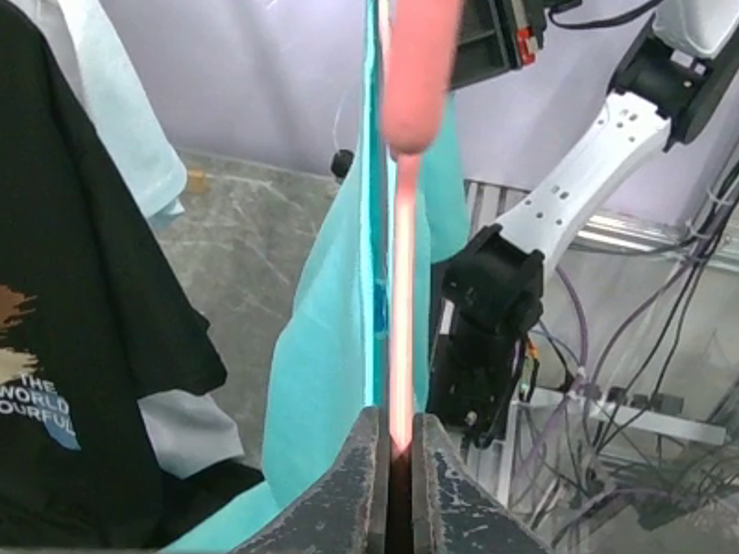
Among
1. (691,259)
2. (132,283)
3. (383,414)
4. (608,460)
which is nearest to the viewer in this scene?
(383,414)

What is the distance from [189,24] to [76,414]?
0.548 metres

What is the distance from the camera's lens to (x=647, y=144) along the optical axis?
2.151 feet

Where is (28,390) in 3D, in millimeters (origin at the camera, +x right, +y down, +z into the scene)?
(-235, 79, 506)

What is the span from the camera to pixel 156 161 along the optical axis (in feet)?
1.461

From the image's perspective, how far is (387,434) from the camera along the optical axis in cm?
12.4

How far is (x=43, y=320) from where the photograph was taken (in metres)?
0.448

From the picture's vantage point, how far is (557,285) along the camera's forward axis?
38.29 inches

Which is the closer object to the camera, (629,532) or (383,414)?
(383,414)

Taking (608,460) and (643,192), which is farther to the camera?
(608,460)

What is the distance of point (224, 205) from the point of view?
87.4 cm

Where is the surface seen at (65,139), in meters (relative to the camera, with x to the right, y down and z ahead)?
(-0.150, -0.068, 0.372)

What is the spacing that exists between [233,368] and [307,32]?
1.335 feet

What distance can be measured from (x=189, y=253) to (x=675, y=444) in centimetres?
84.1

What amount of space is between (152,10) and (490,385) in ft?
1.936

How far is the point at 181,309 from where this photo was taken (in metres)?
0.446

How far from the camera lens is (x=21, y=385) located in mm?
504
